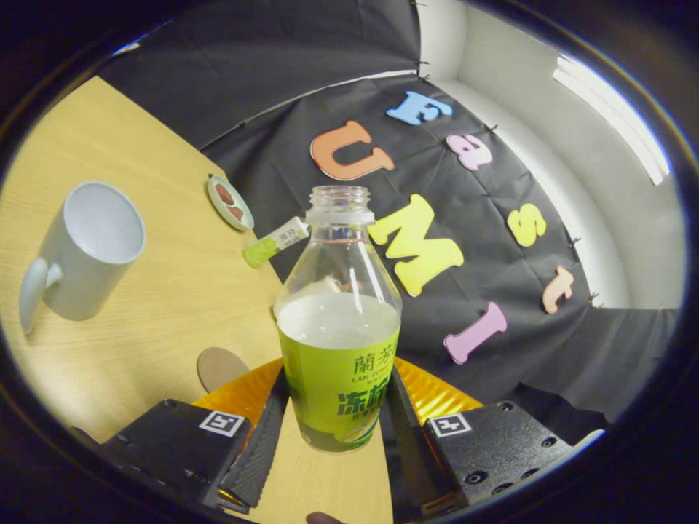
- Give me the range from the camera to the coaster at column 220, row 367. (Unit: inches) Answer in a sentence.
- The range from the camera to the coaster at column 220, row 367 is 10.0 in.
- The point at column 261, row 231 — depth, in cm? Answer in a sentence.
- From the viewpoint of this photo, the point at column 261, row 231 is 78.1 cm away.
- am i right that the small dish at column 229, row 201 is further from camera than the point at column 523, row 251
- No.
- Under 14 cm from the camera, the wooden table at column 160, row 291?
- No.
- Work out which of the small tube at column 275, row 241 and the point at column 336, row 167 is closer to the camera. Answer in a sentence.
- Between the small tube at column 275, row 241 and the point at column 336, row 167, the one that comes first in depth is the small tube at column 275, row 241.
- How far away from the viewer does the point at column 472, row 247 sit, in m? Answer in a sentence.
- In this image, the depth of the point at column 472, row 247 is roughly 0.814 m.
